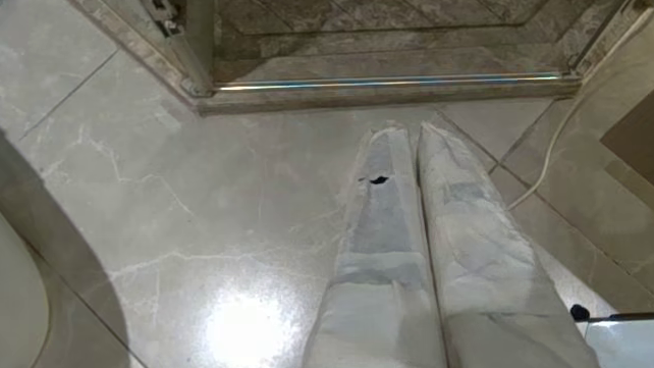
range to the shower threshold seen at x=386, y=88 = 1034 mm
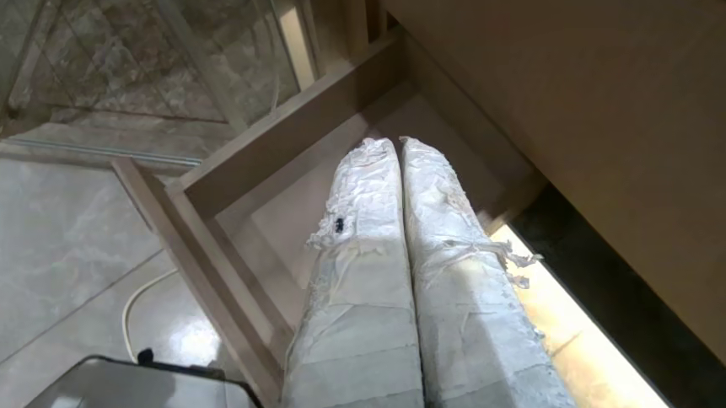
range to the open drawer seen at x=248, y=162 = 729 mm
